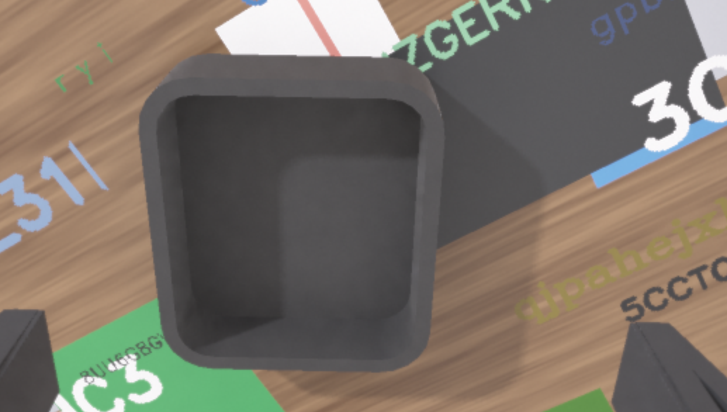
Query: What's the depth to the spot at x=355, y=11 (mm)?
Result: 239 mm
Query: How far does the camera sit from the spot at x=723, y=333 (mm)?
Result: 292 mm
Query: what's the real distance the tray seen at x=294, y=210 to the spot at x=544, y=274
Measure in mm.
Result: 97 mm
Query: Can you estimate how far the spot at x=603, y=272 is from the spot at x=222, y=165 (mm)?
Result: 145 mm
